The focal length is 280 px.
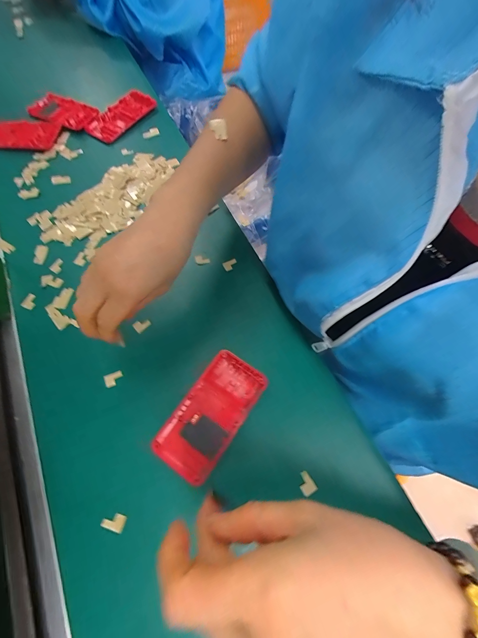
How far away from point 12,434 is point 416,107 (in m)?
0.426

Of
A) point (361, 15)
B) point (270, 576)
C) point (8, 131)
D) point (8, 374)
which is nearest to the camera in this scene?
point (270, 576)

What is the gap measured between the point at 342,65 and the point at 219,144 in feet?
0.423

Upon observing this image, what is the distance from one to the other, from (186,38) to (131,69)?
16.0 centimetres

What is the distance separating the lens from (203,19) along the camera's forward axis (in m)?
0.648

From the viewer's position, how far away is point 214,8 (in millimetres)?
661

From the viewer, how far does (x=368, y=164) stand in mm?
191

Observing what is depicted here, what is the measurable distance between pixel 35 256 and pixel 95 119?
27.5 cm

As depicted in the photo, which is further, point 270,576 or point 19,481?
point 19,481

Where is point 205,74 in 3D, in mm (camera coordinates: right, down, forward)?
(-89, -650, 749)

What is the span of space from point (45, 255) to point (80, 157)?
0.199 meters

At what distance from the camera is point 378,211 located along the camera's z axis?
0.191 m

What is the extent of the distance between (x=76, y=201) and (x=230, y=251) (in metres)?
0.237

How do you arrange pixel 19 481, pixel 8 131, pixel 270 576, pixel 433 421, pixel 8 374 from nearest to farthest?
1. pixel 270 576
2. pixel 433 421
3. pixel 19 481
4. pixel 8 374
5. pixel 8 131

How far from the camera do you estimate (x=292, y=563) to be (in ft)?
0.382

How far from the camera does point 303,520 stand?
138mm

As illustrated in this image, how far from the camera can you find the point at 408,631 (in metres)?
0.113

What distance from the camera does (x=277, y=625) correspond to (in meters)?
0.108

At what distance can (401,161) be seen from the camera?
0.174 m

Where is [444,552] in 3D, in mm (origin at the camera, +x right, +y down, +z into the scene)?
(100, 113, 137)

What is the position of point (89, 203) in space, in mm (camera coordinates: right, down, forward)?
(-215, -166, 405)

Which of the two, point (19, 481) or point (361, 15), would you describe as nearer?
point (361, 15)

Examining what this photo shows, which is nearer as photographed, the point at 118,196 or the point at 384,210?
the point at 384,210
